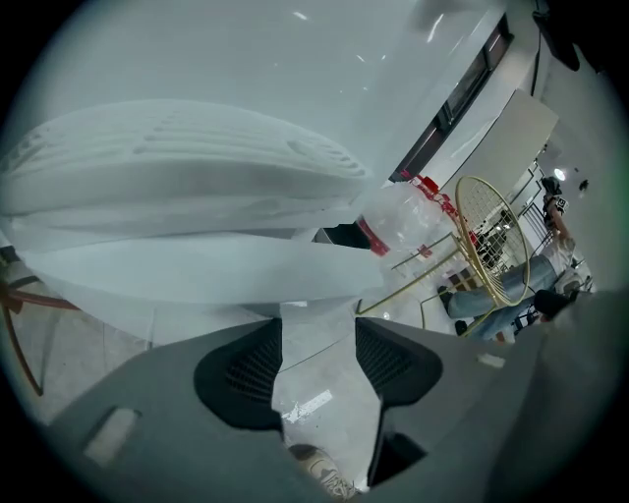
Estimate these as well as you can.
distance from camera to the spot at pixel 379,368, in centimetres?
Roughly 6.6 cm.
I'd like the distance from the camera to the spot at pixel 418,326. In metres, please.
I'd say 0.684 m.
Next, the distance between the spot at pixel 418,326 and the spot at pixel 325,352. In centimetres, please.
About 60.3 cm apart.
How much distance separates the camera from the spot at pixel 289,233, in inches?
7.4 in or so.
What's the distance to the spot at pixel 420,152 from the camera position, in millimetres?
It's about 1059 mm away.
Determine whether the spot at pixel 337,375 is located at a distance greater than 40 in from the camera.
no
